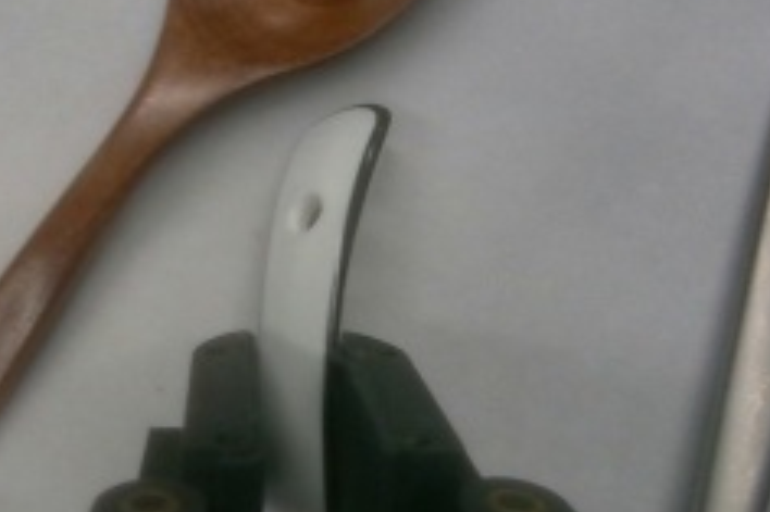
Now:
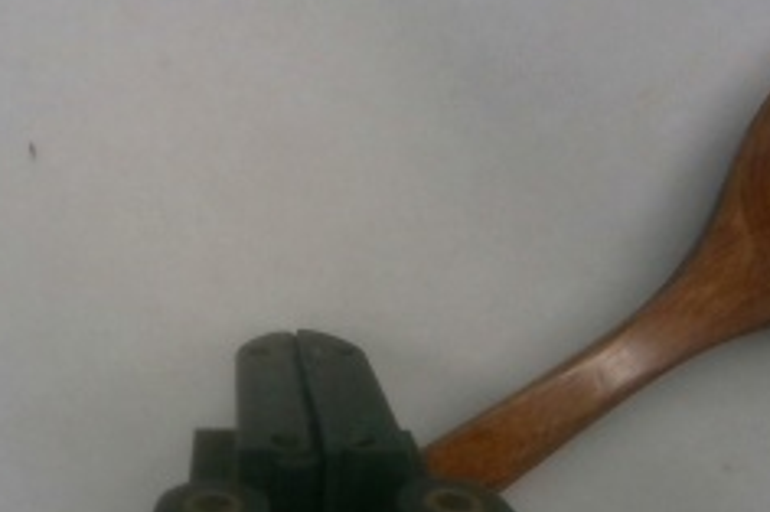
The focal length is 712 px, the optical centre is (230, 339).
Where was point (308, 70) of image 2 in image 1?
out of view
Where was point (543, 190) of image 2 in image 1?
[67, 50]
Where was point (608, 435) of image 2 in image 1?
[159, 238]
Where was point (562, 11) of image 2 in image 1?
out of view
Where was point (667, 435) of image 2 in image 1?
[205, 223]
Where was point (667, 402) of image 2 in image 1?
[200, 196]
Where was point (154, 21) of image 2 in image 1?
out of view
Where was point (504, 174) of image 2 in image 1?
[33, 46]
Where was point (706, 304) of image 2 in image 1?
[165, 99]
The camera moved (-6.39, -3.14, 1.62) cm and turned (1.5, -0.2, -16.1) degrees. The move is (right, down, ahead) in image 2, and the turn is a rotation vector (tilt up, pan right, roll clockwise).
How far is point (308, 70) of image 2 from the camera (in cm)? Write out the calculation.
In image 1: out of view, so can't triangulate
Estimated depth ≈ 12.2 cm
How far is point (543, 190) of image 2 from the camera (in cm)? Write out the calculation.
In image 1: (67, 50)
Lens distortion: small
With the camera's turn undone = (67, 50) rotated by (-1.5, 0.2, 16.1) degrees = (154, 38)
Disparity in x = 154 - 543 = -389 px
Pixels from centre = 154 - 230 = -76 px
Depth = (focal length * move right - pixels from centre * move ahead) / disparity = (712 * (-6.39) - (-76) * 1.62) / (-389) = (-4549.68 - (-123.12)) / (-389) = -4426.56 / (-389) = 11.4 cm
